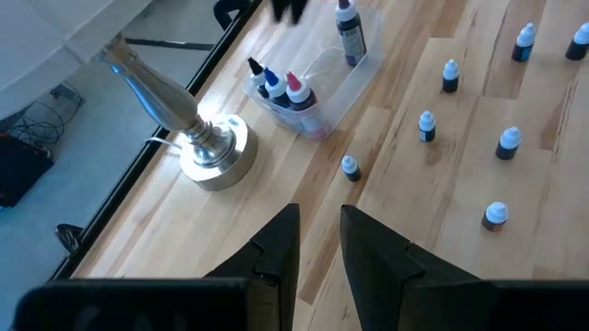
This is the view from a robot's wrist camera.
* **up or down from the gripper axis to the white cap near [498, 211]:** down
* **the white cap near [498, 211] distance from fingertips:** 25.4 cm
